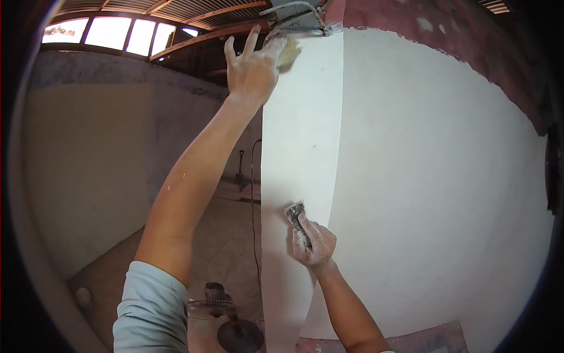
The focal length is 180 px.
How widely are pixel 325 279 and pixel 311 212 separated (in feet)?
0.527

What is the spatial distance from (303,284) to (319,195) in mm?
294

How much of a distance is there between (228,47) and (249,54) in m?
0.043

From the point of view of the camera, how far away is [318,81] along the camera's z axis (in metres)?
0.321

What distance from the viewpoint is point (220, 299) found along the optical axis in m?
0.772

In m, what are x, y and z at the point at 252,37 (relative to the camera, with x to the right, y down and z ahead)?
(-0.060, -0.249, 0.273)

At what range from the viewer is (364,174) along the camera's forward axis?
0.623 metres

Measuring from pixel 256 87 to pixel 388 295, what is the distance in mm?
1556

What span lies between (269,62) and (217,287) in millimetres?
1023

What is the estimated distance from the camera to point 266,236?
0.425 metres

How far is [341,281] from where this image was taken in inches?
13.63

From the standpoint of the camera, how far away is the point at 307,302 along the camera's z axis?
47.7 centimetres

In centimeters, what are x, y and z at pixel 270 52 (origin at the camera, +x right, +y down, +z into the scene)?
(-2.6, -21.4, 28.1)

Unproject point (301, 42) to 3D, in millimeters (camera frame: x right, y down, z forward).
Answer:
(36, -256, 302)

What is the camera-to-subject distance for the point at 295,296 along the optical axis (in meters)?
0.471

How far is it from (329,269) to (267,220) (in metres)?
0.186

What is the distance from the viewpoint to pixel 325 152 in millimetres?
355

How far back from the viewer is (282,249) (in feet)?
1.389
